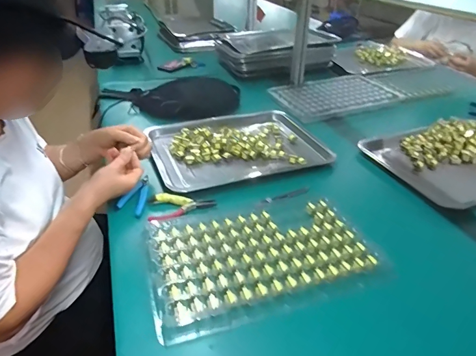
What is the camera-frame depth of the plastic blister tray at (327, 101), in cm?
112.6
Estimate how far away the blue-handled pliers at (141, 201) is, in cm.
68.7
